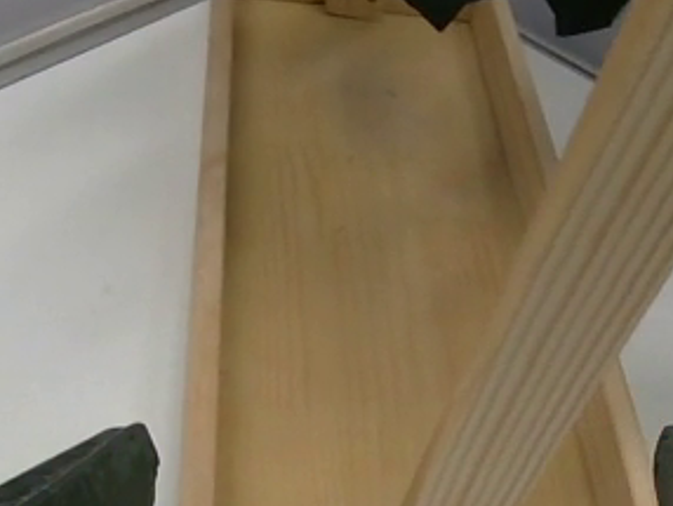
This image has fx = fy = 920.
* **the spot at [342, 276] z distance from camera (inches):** 23.1
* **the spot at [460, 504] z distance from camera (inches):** 14.9
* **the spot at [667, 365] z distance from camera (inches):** 22.4
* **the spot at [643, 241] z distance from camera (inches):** 10.5
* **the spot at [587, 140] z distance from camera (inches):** 9.7
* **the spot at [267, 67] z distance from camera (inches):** 28.9
